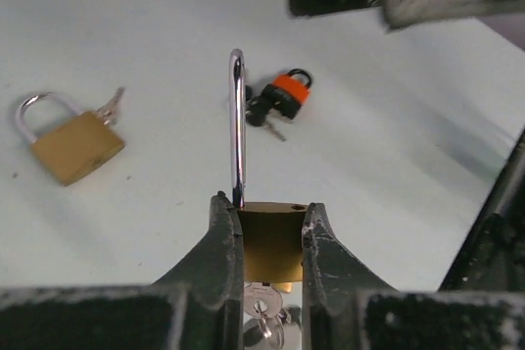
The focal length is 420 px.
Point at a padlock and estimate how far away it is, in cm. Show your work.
Pixel: (81, 144)
Edge pixels: (38, 159), (86, 111)
Span in the image = sqrt((86 - 38)^2 + (159 - 111)^2) = 68 px
True span ≈ 6.3 cm
Distance = focal length * true span / span in the image = 420 * 6.3 / 68 = 38.9 cm
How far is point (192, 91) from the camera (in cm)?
46.7
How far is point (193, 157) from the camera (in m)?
0.426
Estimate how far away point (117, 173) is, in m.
0.398
